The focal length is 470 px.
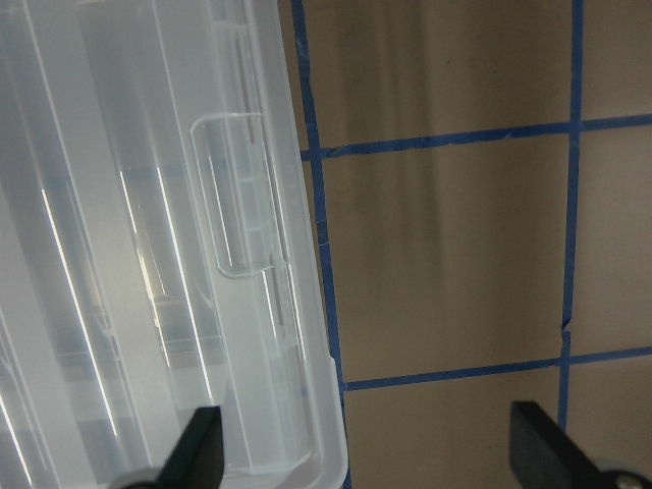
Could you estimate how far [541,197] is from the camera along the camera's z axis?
0.45 meters

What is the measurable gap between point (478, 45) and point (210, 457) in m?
0.40

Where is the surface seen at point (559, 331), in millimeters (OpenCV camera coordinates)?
(238, 90, 487)

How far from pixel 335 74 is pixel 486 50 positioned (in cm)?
13.2

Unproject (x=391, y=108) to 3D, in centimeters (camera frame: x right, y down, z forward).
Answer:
(5.6, -12.0, 42.0)

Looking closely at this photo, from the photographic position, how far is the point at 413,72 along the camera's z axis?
0.41 meters

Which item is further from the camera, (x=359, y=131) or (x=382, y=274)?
(x=382, y=274)

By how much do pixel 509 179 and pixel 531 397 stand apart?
239 mm

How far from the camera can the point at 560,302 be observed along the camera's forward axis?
478 millimetres

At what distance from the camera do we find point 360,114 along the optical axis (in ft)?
1.38

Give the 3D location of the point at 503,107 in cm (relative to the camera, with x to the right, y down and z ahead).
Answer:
(15.7, -12.3, 42.4)

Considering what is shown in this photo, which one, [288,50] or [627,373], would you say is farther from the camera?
[627,373]

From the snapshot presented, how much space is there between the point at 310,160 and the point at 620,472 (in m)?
0.36

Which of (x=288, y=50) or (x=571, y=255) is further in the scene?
(x=571, y=255)

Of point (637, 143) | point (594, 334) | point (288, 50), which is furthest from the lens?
point (594, 334)

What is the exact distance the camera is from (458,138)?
1.408ft

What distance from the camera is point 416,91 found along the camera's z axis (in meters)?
0.42

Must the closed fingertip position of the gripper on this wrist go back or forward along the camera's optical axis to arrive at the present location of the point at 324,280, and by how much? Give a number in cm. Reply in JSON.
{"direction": "forward", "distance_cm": 30.0}

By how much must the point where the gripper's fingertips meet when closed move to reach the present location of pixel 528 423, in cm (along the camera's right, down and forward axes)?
(4.4, -0.8, -2.9)

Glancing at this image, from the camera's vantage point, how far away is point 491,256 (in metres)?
0.46

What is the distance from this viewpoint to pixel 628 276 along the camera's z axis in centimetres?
47.4

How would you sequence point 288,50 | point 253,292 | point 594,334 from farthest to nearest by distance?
point 594,334 → point 288,50 → point 253,292

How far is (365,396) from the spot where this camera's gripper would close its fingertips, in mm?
353

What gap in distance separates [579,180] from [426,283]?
172 millimetres

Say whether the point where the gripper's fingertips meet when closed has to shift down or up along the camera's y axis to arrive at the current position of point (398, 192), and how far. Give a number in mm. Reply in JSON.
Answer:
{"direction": "up", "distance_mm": 106}

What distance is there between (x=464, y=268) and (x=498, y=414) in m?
0.17

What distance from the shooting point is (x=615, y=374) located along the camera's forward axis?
504mm
